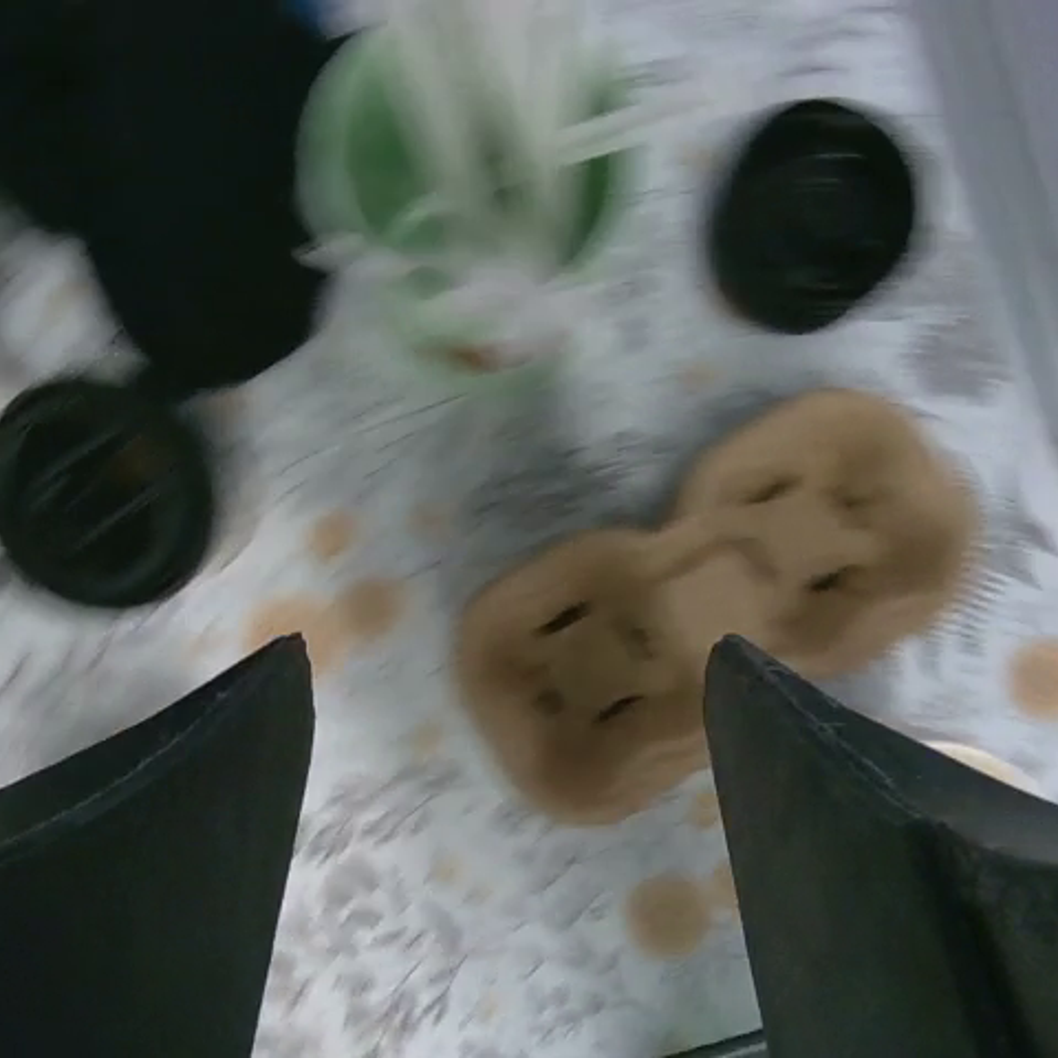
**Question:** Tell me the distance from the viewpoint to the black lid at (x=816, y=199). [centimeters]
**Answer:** 41.3 centimeters.

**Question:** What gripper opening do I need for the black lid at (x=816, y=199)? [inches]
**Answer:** 3.2 inches.

